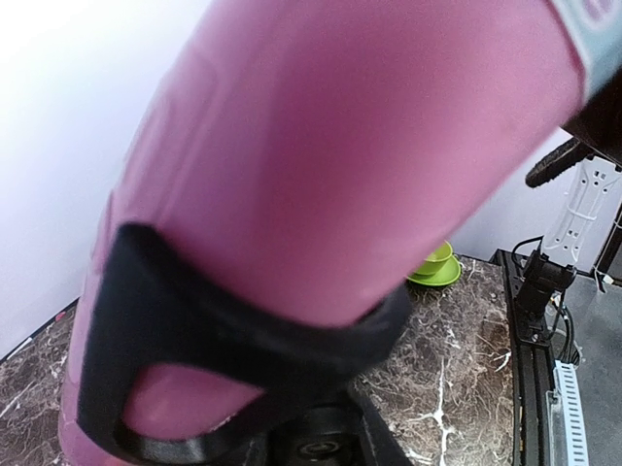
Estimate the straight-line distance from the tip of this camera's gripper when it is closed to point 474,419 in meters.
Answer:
0.384

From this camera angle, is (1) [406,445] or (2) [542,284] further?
(2) [542,284]

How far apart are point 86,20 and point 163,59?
0.665 feet

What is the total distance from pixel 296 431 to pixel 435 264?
560mm

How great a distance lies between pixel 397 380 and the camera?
0.411m

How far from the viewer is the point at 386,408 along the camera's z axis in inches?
14.66

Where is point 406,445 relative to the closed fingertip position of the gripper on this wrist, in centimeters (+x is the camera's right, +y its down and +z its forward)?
(11.9, 19.3, 23.3)

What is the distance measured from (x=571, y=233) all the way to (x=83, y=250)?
800mm

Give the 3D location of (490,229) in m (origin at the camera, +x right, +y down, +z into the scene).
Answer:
(0.441, -0.012, 0.703)

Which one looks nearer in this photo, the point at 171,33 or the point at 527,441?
the point at 527,441

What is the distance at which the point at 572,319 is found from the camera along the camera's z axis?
491mm

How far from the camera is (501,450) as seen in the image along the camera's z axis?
30.1 cm

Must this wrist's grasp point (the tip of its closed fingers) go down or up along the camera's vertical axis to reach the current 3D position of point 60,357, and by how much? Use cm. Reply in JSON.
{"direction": "down", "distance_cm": 13.0}

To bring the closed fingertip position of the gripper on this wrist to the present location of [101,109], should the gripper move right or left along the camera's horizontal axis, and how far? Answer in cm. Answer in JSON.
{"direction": "left", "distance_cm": 35.0}

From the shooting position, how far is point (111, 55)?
1.489 feet

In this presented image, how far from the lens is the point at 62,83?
0.387 metres

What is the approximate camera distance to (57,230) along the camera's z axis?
45.3 centimetres

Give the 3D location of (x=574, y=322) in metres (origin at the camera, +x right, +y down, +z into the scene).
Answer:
(0.530, 0.172, 0.485)

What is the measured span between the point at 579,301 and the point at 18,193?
105.6cm

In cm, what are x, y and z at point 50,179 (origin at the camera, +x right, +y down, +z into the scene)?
(-40.0, -8.8, 41.8)

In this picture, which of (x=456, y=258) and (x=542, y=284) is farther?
(x=456, y=258)

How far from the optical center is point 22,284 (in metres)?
0.401

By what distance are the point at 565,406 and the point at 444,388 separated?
0.203 meters

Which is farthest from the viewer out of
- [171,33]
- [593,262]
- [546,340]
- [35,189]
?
[593,262]

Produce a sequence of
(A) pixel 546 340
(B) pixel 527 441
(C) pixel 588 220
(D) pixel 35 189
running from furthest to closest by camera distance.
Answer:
(A) pixel 546 340, (D) pixel 35 189, (C) pixel 588 220, (B) pixel 527 441

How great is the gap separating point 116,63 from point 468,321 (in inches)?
29.85

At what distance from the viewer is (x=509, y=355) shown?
43.7 cm
